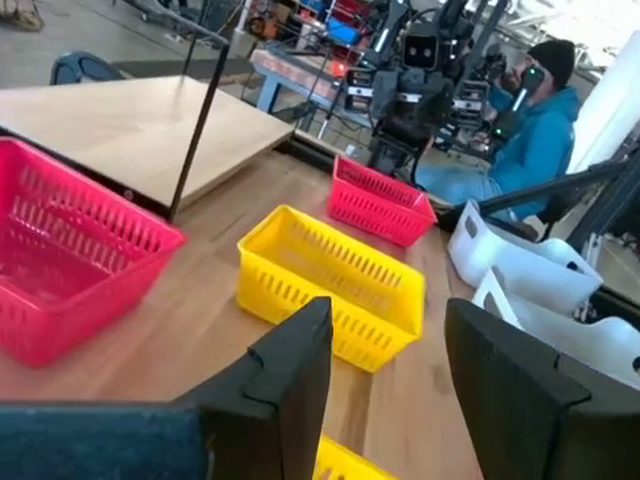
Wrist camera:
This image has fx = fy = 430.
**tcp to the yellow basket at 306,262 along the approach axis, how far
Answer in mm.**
296 millimeters or so.

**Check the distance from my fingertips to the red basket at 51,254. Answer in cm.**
30.0 centimeters in a straight line.

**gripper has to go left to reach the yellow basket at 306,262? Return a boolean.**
true

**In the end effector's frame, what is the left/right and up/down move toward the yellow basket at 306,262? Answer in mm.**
It's 62 millimeters to the left and 106 millimeters down.

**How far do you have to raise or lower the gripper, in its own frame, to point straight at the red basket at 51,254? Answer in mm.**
The up/down move of the end effector in its own frame that lines it up with the red basket at 51,254 is 55 millimeters down.

